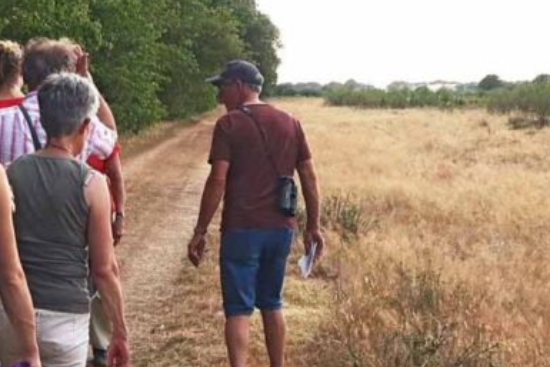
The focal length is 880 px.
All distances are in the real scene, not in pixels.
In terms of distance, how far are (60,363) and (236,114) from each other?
2.44m

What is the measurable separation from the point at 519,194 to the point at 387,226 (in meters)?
4.89

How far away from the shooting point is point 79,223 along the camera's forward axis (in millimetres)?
3424

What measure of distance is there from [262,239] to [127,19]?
50.9 ft

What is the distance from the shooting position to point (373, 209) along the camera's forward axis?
14052 mm

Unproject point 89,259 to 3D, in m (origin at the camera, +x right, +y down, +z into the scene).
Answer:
(-0.76, 0.31, 3.54)

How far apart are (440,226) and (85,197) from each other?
975 centimetres

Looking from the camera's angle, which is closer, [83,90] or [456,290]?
[83,90]

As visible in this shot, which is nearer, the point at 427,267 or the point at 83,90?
the point at 83,90

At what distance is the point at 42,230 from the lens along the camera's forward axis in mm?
3395

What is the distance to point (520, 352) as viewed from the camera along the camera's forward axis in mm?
6267

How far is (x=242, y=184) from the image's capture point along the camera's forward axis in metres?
5.45

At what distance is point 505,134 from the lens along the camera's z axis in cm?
3815

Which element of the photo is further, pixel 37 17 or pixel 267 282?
pixel 37 17

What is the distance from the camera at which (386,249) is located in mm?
10142

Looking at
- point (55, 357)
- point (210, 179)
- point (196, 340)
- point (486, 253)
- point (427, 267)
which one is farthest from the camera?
point (486, 253)

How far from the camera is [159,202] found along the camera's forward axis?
14.5 m

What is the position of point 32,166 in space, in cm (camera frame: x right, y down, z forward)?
(-96, -7, 341)

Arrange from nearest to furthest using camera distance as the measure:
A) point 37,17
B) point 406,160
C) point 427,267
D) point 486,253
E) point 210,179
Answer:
point 210,179, point 427,267, point 486,253, point 37,17, point 406,160

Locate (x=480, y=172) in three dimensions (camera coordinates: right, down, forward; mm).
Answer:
(4870, -268, 21434)

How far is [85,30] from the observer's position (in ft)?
55.9

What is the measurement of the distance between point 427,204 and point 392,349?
9507mm

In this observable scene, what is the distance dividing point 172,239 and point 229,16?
29.6 metres
